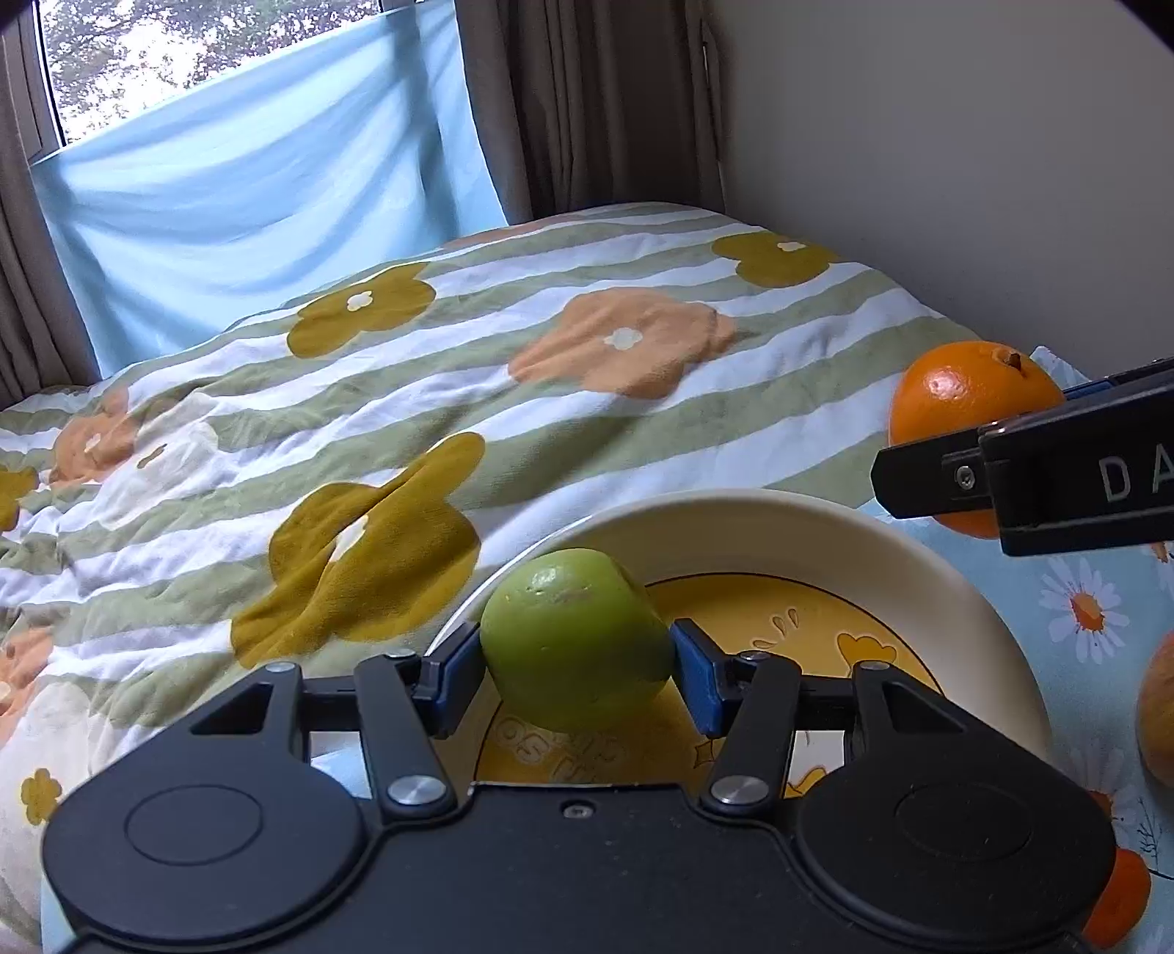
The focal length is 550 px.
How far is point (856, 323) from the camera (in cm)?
62.5
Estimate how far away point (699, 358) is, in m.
0.631
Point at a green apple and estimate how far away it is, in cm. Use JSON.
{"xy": [577, 647], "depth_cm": 12.8}
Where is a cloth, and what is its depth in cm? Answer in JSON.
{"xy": [593, 107], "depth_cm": 103.2}
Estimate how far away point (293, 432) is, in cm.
64.7
